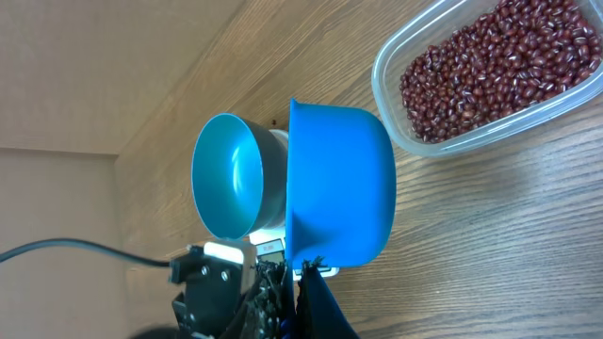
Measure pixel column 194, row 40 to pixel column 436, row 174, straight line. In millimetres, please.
It comes to 524 mm.
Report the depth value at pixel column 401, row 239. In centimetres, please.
33.8 cm from the camera.
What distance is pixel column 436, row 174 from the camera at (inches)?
Pixel column 436, row 174 sits about 12.3 in away.
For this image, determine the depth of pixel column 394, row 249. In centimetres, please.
34.4 cm or so.
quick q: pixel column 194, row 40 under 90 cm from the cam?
yes
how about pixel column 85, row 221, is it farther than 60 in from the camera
no
